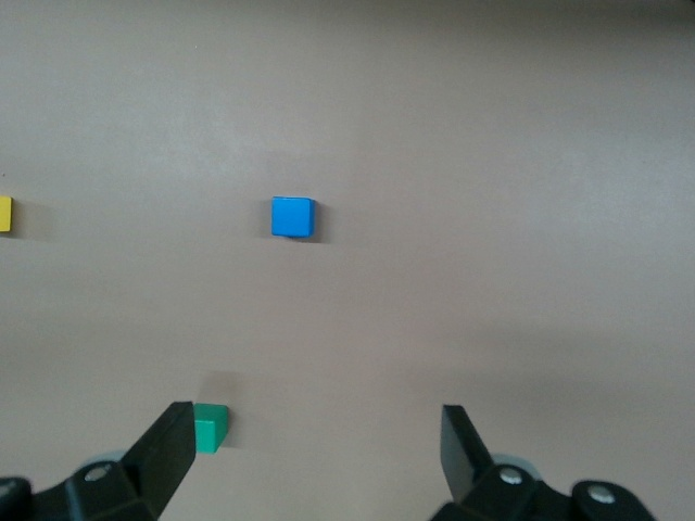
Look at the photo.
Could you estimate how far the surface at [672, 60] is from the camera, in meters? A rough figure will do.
It's 0.55 meters away.

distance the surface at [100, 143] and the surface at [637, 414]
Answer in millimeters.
Looks like 869 millimeters.

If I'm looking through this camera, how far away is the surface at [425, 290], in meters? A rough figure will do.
It's about 0.60 meters away.

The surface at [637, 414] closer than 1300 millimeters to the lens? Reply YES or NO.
YES

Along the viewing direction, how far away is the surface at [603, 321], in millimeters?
It's about 596 millimeters away.

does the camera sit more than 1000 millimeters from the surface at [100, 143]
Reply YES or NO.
NO

